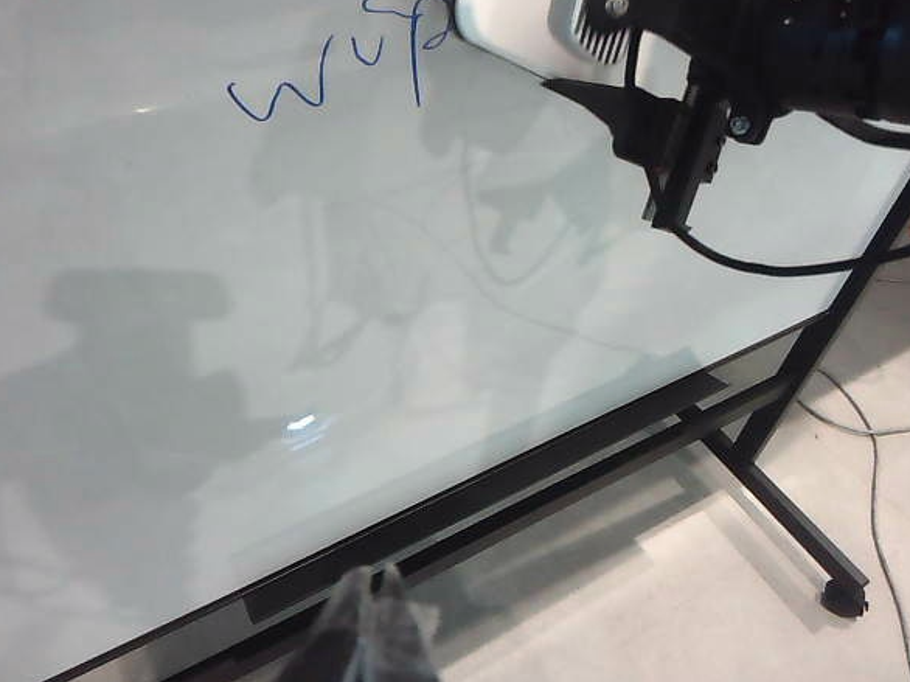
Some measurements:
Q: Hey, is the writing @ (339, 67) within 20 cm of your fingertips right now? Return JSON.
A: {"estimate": false}
